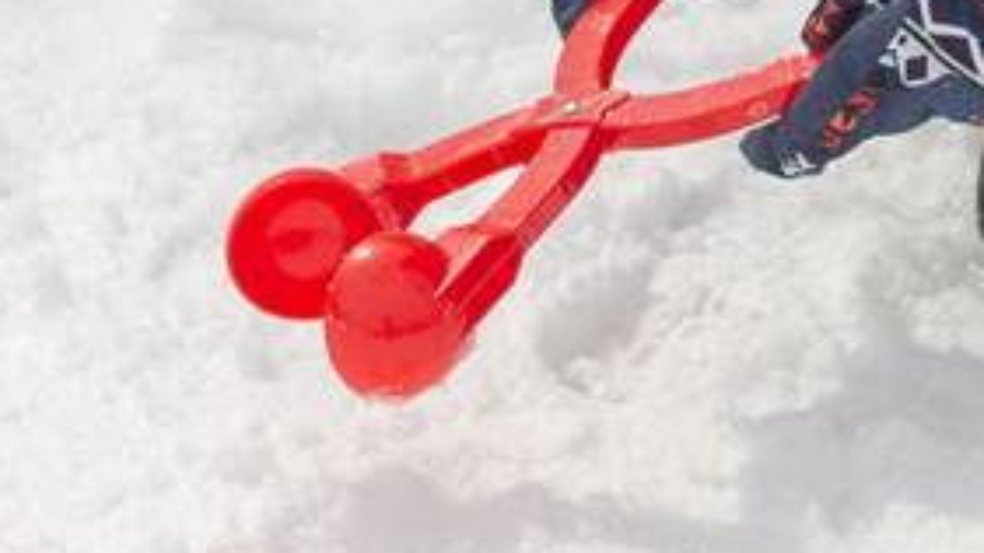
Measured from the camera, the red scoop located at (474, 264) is 1.5 m away.
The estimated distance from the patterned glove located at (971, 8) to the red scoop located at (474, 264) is 0.3 m.
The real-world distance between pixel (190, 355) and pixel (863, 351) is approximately 0.3 m.
